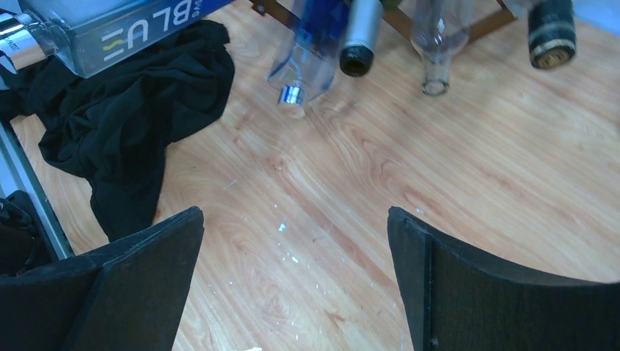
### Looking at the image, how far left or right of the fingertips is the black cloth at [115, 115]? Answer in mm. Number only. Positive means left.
239

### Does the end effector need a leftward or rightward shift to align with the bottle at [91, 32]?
left

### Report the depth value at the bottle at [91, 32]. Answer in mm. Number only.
225

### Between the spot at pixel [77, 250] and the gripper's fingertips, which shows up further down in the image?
the spot at pixel [77, 250]

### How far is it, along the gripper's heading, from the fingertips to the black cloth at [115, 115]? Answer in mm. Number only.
230

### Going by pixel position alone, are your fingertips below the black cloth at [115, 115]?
yes

